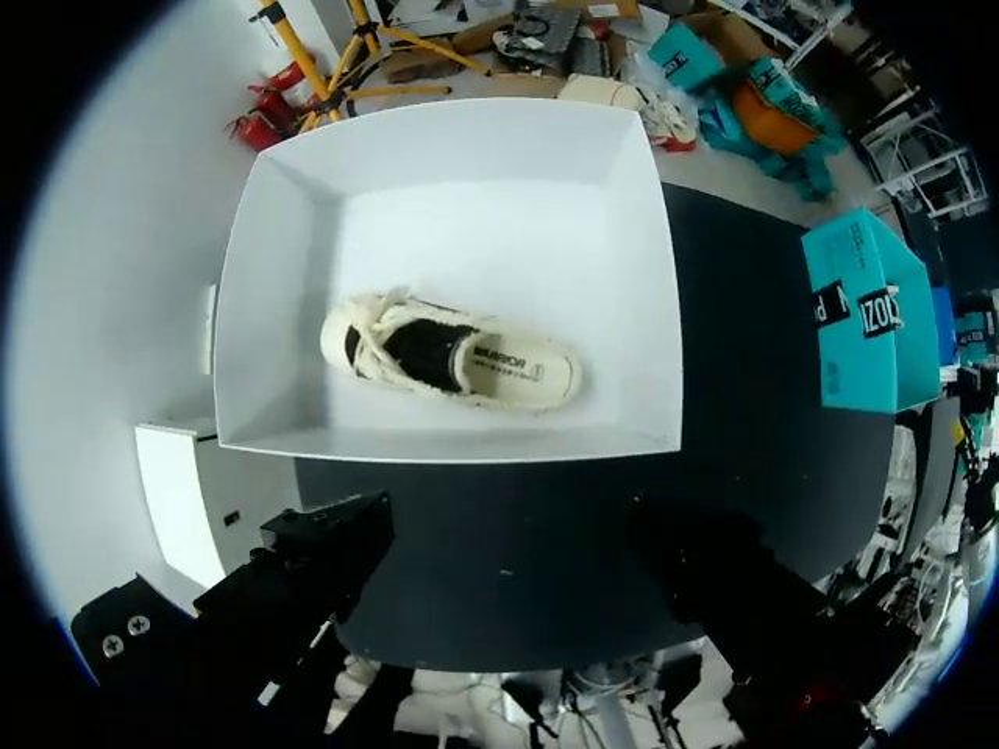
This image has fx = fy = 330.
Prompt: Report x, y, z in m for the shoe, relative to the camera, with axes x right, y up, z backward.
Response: (-0.092, 0.036, -0.278)

